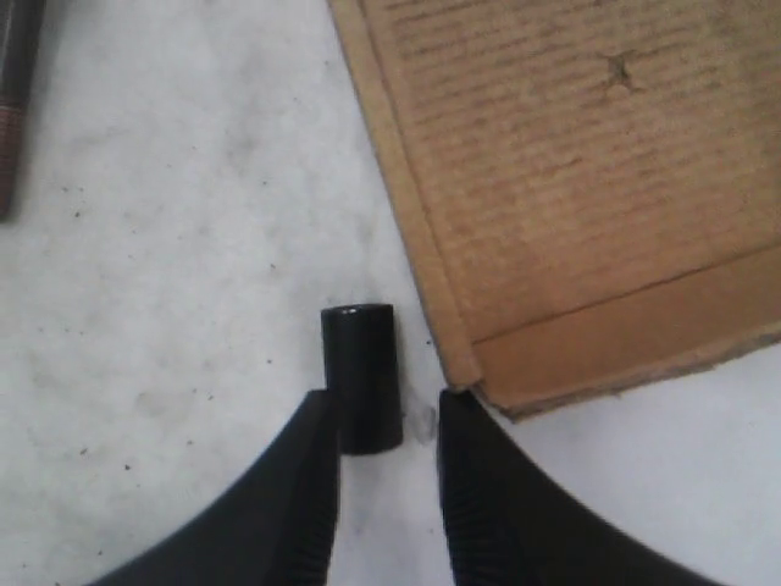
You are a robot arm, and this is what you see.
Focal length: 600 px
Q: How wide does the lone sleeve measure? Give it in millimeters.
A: I'd put it at 17 millimeters.
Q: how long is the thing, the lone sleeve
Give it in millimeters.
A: I'd say 34 millimeters.
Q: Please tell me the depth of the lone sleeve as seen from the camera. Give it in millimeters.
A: 135 millimeters.
